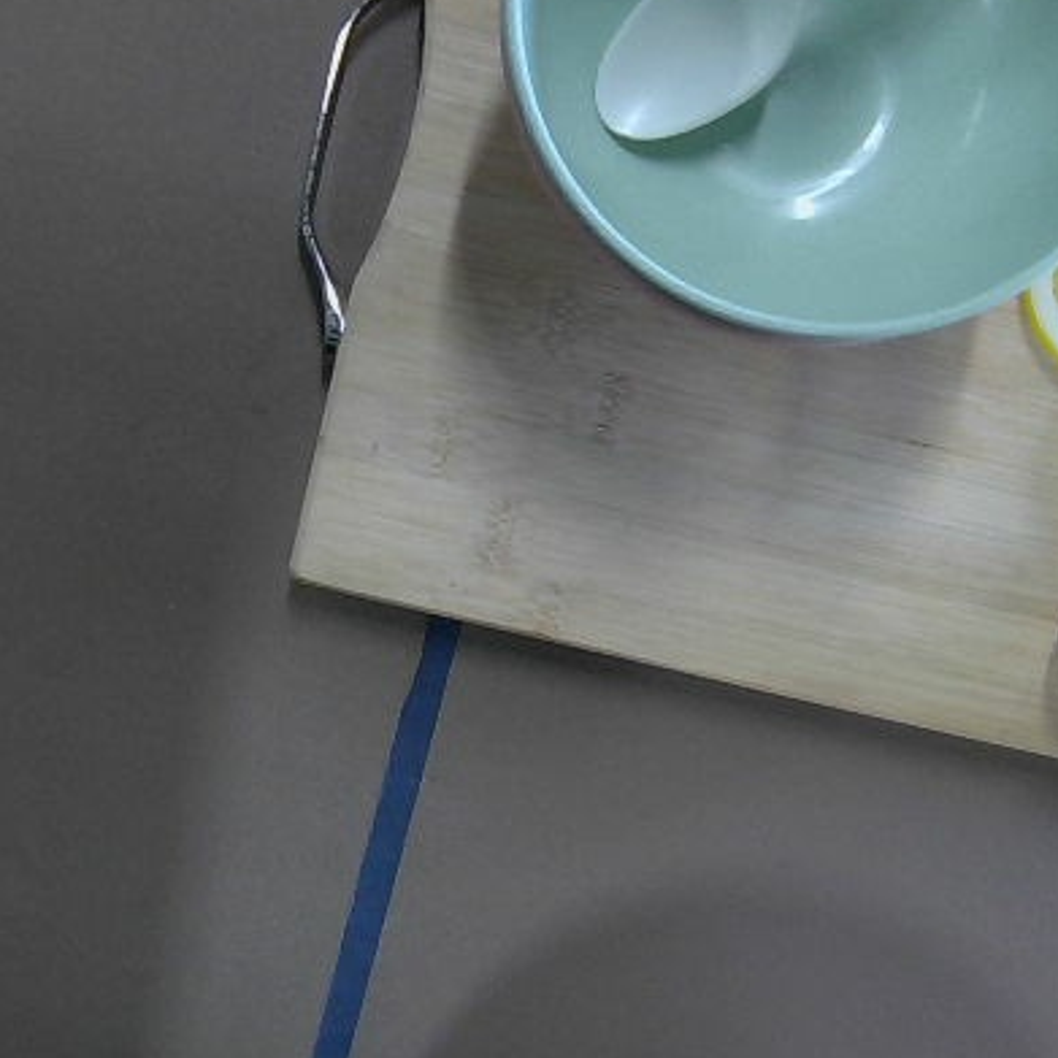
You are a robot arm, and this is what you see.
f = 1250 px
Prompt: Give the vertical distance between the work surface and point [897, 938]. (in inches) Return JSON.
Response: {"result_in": 0.0}

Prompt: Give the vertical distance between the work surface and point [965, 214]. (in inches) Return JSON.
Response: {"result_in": 2.0}

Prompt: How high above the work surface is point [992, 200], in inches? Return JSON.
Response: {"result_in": 2.1}

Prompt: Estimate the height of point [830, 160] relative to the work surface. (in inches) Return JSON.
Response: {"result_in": 1.1}

